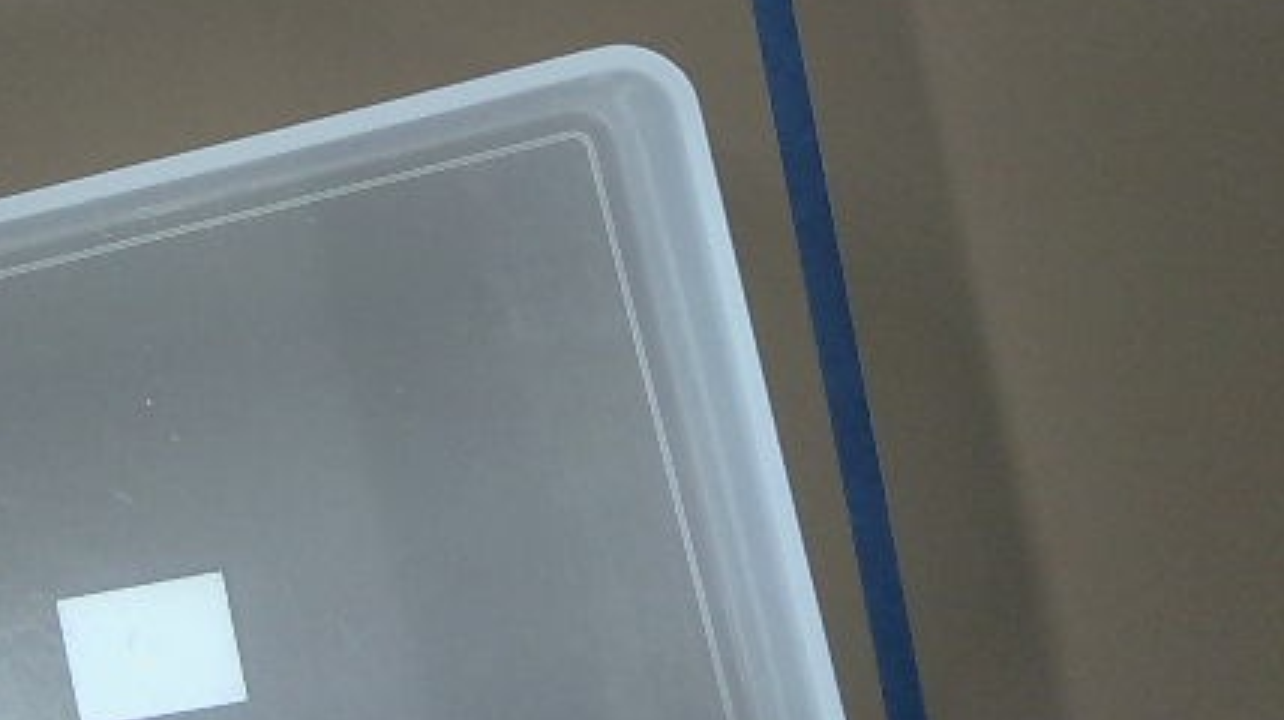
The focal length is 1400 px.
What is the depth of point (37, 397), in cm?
37.3
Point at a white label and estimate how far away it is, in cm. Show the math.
Position in the image: (154, 646)
Edge pixels: (70, 665), (232, 636)
Size in pixels = √((232 - 70)² + (665 - 636)²) = 165 px
True size ≈ 4.5 cm
Distance = focal length · true size / size in pixels = 1400 · 4.5 / 165 = 38.2 cm
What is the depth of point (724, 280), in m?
0.36
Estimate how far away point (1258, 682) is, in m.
0.35
